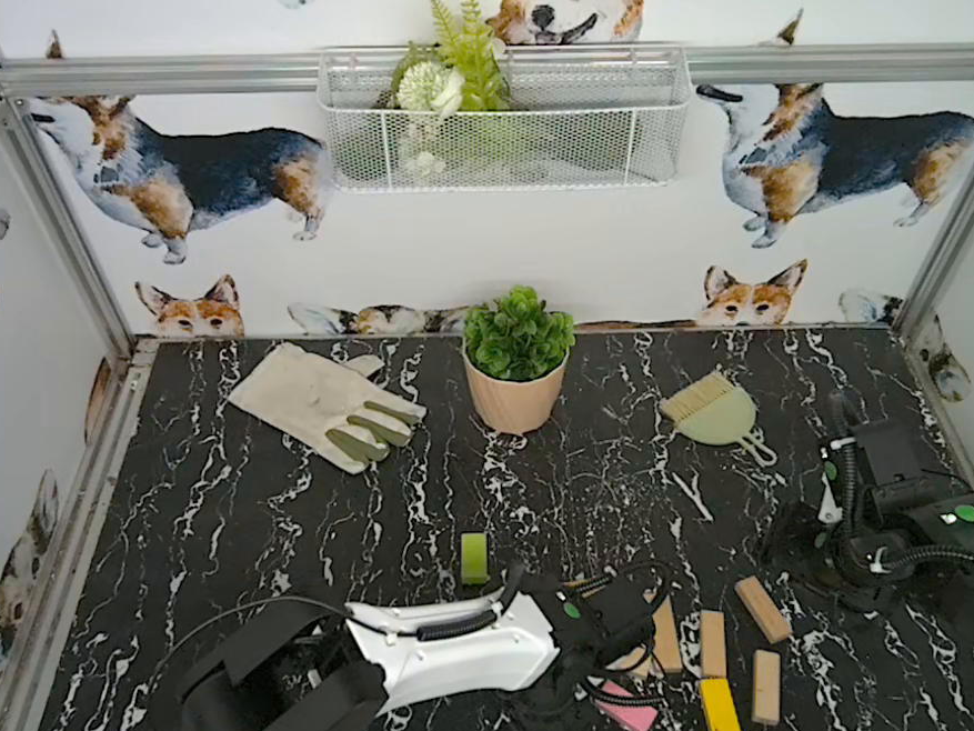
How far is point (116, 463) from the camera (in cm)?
111.8
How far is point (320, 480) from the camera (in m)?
1.084
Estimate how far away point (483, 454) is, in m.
1.105
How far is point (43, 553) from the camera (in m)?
1.057
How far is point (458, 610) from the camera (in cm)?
57.6
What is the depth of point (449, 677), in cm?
55.3
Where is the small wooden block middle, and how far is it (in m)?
(712, 626), 0.935 m
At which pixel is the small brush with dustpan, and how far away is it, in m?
(714, 410), 1.142 m
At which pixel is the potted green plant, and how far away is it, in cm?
(515, 350), 103.6 cm
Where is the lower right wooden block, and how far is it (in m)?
(769, 664), 0.908 m
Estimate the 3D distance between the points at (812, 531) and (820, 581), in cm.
4.3
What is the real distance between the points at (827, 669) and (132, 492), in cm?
86.5
